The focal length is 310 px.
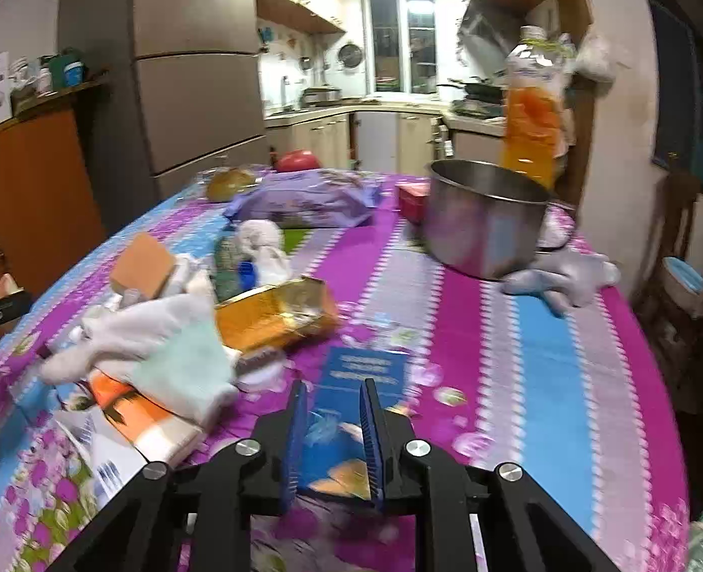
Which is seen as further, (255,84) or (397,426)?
(255,84)

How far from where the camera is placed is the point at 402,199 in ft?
1.285

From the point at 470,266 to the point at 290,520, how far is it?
0.258m

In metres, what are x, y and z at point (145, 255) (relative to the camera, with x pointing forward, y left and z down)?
(0.184, 0.145, -0.025)

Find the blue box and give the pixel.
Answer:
(355, 381)

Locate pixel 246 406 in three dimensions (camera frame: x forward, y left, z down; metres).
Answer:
(0.171, 0.064, 0.073)

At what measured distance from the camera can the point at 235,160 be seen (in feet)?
3.122

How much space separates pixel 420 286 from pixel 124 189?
915mm

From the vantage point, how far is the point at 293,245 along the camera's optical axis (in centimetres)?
34.5

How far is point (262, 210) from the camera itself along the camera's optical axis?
1.161 feet

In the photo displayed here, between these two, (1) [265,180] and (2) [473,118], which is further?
(2) [473,118]

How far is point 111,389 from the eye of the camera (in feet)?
0.417

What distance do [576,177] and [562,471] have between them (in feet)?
4.283

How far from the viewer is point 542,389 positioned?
182 millimetres

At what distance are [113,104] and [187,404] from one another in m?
0.922

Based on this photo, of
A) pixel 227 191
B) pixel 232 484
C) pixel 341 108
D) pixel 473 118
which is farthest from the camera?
pixel 341 108

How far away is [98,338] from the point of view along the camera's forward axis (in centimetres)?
13.3

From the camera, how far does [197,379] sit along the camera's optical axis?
141 mm
